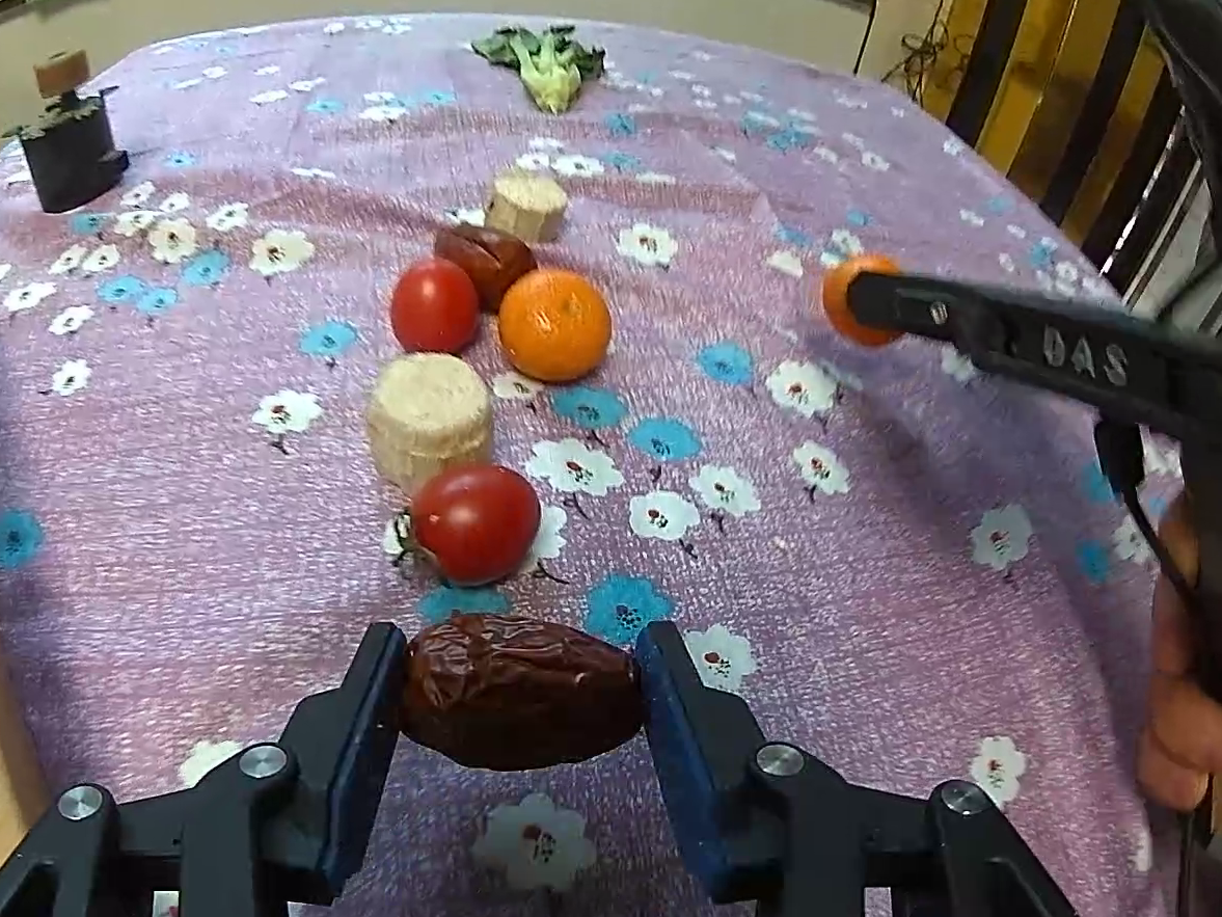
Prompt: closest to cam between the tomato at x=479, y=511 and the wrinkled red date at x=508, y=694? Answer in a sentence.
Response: Measured from the camera, the closer of the tomato at x=479, y=511 and the wrinkled red date at x=508, y=694 is the wrinkled red date.

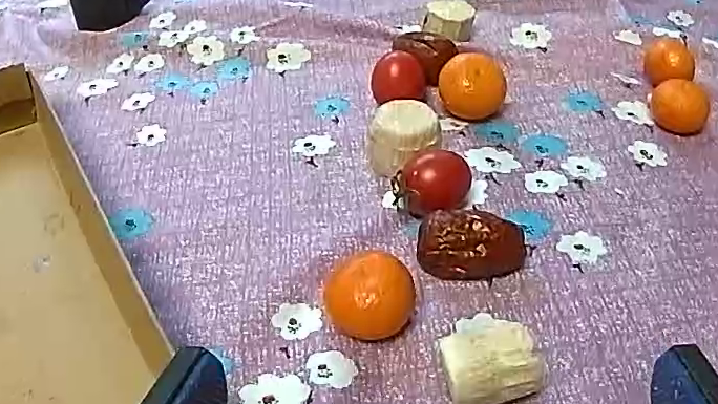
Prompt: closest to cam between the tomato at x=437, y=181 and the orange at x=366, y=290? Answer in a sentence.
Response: Measured from the camera, the closer of the tomato at x=437, y=181 and the orange at x=366, y=290 is the orange.

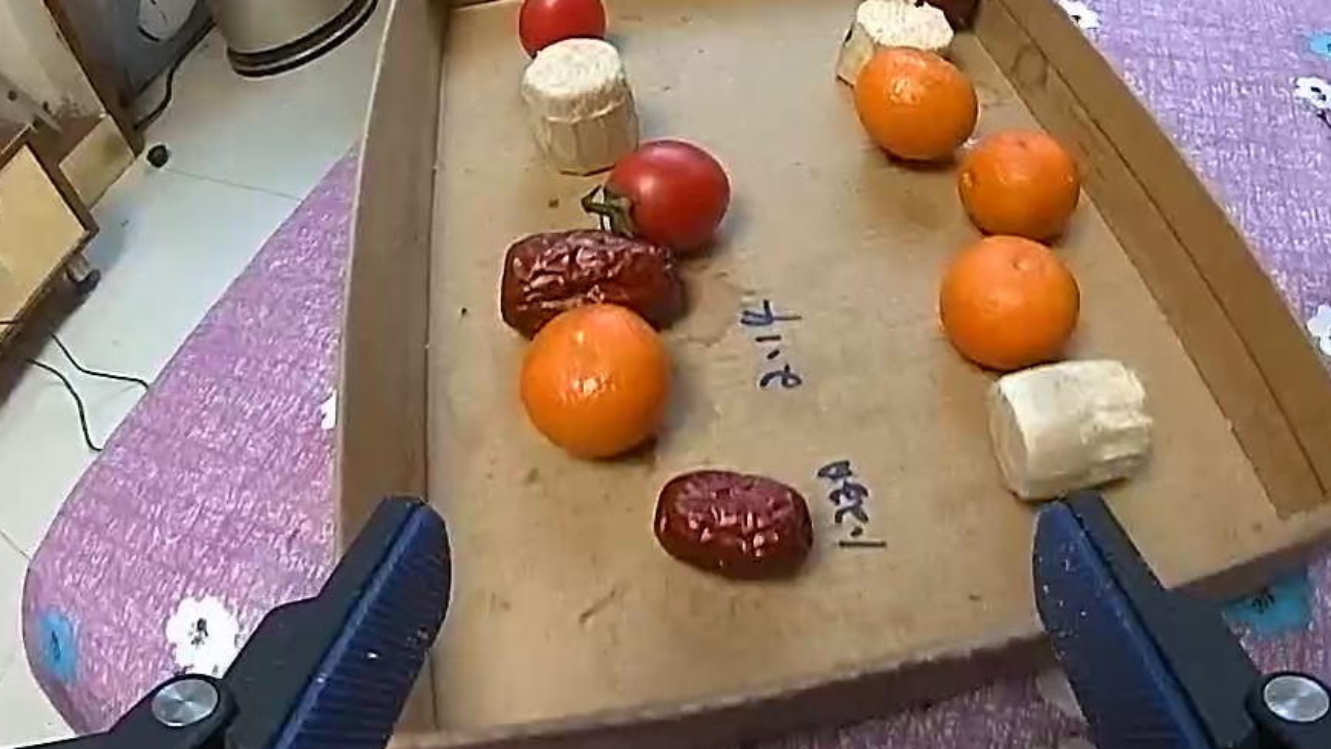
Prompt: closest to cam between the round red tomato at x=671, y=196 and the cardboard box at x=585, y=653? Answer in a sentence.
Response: Measured from the camera, the closer of the round red tomato at x=671, y=196 and the cardboard box at x=585, y=653 is the cardboard box.

